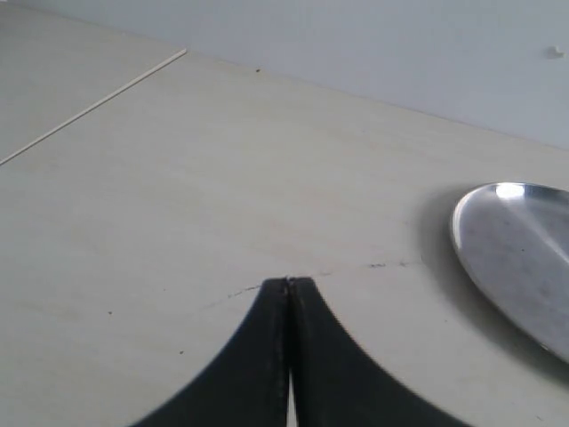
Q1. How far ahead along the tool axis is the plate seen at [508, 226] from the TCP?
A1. I'd say 0.310 m.

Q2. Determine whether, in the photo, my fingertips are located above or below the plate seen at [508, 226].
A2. The fingertips appear below the plate seen at [508, 226] in the photo.

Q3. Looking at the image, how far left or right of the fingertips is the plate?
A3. About 0.229 m right.

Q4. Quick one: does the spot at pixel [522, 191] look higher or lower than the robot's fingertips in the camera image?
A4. The spot at pixel [522, 191] is higher in the camera image.

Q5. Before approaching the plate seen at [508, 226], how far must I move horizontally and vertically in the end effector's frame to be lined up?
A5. Move 0.229 m right and 0.117 m down.

